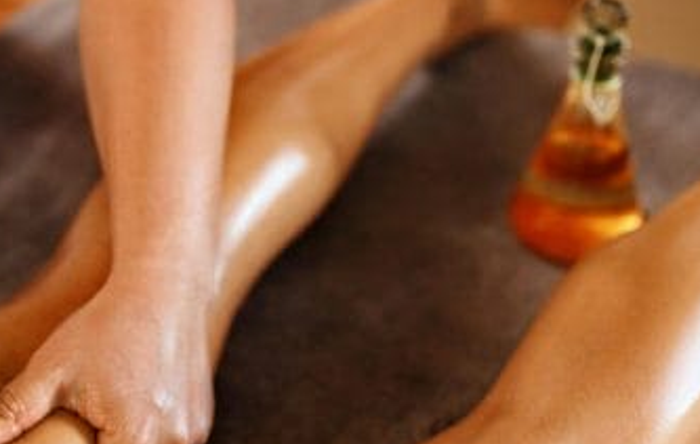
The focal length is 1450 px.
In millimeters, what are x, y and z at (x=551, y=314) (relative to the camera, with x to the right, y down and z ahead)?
(134, 62, 985)

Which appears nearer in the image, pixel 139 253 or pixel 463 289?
pixel 139 253

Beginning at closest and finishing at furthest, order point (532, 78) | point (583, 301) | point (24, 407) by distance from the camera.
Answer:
point (24, 407) → point (583, 301) → point (532, 78)

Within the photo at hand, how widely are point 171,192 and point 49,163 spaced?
12.4 inches

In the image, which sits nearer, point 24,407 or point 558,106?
point 24,407

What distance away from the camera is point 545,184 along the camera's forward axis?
1164mm

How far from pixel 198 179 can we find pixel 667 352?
0.32 meters

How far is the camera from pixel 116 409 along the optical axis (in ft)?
2.78

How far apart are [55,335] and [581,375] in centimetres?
33

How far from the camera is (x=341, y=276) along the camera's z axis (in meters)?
1.15

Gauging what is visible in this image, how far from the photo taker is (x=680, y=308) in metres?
0.96

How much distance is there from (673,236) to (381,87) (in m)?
0.33

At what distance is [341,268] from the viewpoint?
116 centimetres

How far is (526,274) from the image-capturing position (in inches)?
45.7

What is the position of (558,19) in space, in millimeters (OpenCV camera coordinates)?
(323, -315, 2339)

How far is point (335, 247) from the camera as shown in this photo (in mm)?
1175

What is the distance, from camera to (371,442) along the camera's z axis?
1002mm

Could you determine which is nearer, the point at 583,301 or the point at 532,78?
the point at 583,301

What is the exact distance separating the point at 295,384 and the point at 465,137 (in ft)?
1.19

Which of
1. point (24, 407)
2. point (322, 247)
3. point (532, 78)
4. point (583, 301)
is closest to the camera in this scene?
point (24, 407)

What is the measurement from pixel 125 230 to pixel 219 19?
0.59 ft

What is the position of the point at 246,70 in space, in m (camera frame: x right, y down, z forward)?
(-0.08, -0.12, 1.19)

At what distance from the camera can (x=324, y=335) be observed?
109cm
